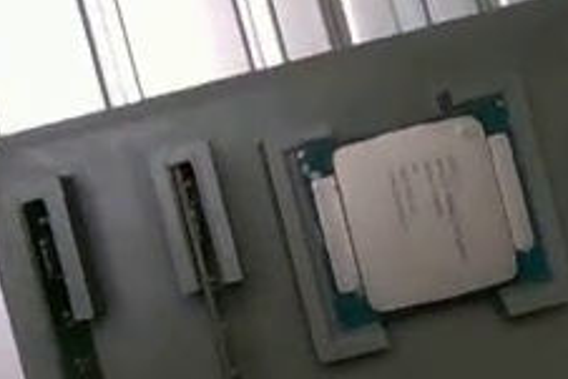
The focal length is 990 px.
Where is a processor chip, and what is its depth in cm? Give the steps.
Location: (420, 199)
Edges: (407, 130), (446, 296)
Span in the image = √((446 - 407)² + (296 - 130)²) = 171 px
Actual span ≈ 4.1 cm
Distance from the camera = focal length × actual span / span in the image = 990 × 4.1 / 171 = 23.7 cm
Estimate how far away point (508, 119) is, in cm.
24.1
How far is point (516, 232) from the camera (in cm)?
23.9
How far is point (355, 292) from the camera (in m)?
0.24
